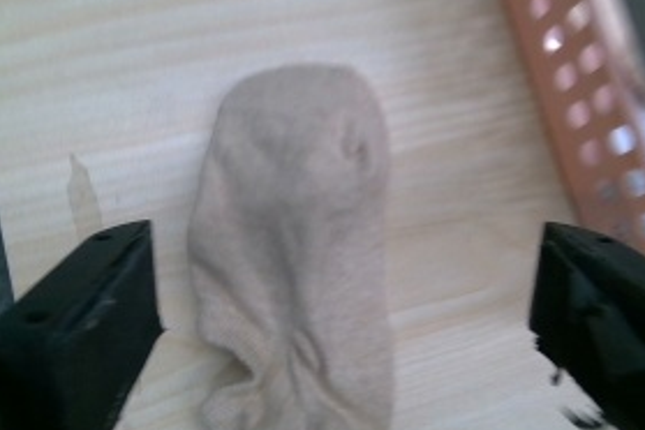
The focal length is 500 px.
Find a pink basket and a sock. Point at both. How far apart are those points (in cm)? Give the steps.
Pink basket: at (625, 142), depth ≈ 16.5 cm
Sock: at (299, 283), depth ≈ 18.1 cm
Gap in the image plane ≈ 11.8 cm
Depth gap = 18.1 − 16.5 = 1.6 cm
Straight-line distance = √(gap in the image plane² + depth gap²) = √(11.8² + 1.6²) = 11.9 cm
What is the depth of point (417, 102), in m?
0.204
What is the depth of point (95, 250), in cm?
8.5
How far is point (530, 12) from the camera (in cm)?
19.4
